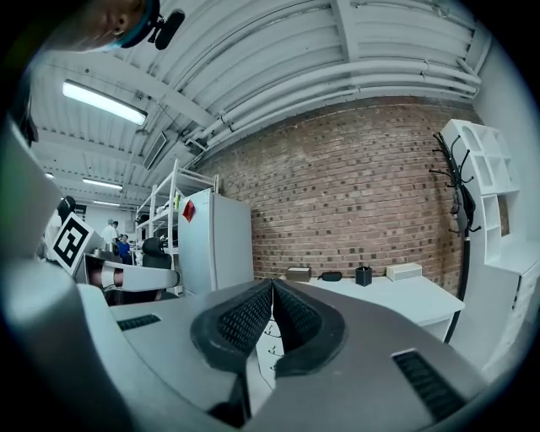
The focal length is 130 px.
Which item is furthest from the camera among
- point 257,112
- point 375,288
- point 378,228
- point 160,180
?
point 160,180

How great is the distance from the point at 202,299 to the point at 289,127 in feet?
5.574

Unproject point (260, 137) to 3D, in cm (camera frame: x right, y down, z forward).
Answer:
(-15.6, -104.6, 150.6)

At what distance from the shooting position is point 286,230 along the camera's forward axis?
1234 millimetres

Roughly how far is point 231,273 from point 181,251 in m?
0.511

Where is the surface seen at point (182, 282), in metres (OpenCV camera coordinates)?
(-0.843, 0.614, 0.981)

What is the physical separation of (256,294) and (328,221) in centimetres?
109.9

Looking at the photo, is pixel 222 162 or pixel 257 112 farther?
pixel 222 162

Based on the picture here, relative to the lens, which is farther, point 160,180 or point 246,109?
point 160,180

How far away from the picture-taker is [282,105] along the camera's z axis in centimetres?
111.7

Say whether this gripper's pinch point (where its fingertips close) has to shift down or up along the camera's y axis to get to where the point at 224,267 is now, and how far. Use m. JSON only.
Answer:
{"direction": "down", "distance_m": 0.342}

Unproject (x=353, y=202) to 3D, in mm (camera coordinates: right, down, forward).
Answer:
(698, -121, 980)

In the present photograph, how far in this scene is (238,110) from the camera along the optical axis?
3.758 ft

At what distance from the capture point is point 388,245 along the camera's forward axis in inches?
32.18

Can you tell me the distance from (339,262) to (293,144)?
1273mm

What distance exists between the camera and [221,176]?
1.748m

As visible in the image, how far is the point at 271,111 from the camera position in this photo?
1.211 meters

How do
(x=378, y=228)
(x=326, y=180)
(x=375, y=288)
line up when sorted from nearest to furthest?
(x=375, y=288) → (x=378, y=228) → (x=326, y=180)

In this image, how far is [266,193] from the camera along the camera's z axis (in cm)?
137.7

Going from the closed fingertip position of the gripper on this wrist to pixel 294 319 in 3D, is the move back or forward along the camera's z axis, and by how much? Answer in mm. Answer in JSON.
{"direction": "back", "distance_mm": 29}

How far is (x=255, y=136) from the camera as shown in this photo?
5.071 feet

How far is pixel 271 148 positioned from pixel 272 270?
4.525 ft

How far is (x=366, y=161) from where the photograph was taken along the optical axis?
3.098 feet

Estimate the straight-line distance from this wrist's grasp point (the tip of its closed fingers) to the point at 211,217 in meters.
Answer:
0.898

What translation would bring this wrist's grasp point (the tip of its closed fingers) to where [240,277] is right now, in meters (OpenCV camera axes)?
(-0.282, 0.501, 0.989)

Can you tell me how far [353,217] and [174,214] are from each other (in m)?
1.771

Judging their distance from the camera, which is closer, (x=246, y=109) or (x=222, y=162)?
(x=246, y=109)
